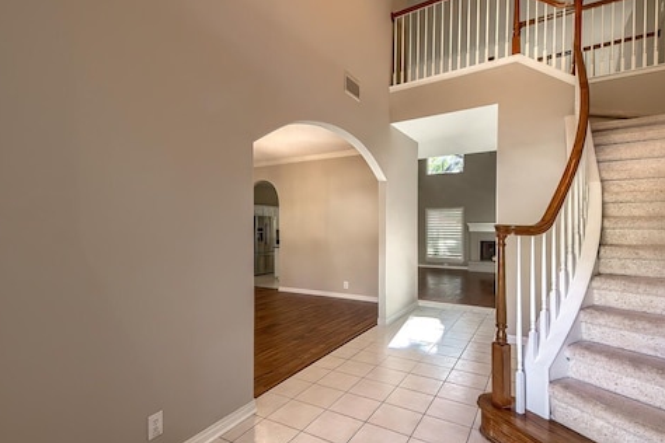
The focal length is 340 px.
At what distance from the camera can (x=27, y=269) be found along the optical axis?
1.36m

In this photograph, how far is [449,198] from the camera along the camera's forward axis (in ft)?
33.9

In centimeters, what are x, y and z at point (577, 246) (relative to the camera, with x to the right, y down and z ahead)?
(166, 16, 235)

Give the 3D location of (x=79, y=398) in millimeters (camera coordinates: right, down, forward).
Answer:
(-1110, 772, 1542)

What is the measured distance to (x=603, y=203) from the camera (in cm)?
273

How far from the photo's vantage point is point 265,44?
8.06 ft

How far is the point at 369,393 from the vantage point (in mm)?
2714

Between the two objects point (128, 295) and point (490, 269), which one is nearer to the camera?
point (128, 295)

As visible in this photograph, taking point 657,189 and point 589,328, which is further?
point 657,189

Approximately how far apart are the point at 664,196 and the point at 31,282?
12.7 ft

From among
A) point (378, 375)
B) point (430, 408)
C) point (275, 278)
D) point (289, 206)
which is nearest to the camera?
point (430, 408)

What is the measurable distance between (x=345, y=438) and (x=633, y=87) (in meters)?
4.52

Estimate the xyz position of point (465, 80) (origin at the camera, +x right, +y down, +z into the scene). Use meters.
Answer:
(1.56, -1.67, 3.97)

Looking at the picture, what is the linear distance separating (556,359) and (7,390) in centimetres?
265

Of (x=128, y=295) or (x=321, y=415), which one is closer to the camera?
(x=128, y=295)

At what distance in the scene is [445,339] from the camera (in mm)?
3913

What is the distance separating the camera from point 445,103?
4083mm

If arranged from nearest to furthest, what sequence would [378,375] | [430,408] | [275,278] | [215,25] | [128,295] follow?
[128,295]
[215,25]
[430,408]
[378,375]
[275,278]

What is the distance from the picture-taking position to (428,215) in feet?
35.5

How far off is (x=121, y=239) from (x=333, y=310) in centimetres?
388

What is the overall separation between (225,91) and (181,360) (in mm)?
1635

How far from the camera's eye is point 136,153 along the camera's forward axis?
5.61ft

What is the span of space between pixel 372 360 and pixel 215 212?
2.14 m
